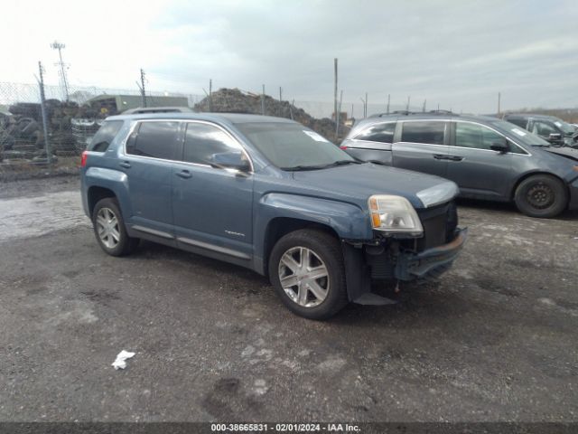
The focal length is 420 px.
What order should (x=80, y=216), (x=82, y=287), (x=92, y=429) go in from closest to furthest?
(x=92, y=429), (x=82, y=287), (x=80, y=216)

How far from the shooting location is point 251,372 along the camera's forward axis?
283 cm

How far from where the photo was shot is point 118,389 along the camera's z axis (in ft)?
8.77

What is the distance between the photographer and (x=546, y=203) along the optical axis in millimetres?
6895

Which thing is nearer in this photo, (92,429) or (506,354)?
(92,429)

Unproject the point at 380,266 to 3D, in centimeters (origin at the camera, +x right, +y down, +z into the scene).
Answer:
(72, 39, 326)

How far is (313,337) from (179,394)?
111cm

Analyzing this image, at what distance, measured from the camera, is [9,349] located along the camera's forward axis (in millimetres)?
3135

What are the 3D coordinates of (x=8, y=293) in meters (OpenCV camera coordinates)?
(-2.79, 0.76, 4.14)

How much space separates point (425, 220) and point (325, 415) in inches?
66.7

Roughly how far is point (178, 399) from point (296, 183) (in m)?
1.86

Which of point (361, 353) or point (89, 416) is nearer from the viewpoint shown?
point (89, 416)

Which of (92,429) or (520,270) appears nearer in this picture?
(92,429)

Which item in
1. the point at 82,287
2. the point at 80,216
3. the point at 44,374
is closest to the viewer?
the point at 44,374

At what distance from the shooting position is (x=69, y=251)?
17.7 feet

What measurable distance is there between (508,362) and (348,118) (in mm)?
21927

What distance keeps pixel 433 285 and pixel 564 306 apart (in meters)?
1.14

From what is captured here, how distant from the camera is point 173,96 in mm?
20609

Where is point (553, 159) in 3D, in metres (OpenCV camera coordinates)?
(4.31, -0.94, 6.79)

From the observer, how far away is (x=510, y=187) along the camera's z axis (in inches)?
279

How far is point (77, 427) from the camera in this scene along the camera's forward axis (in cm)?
235

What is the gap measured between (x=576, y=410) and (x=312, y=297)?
1.90m

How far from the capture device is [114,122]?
5305mm
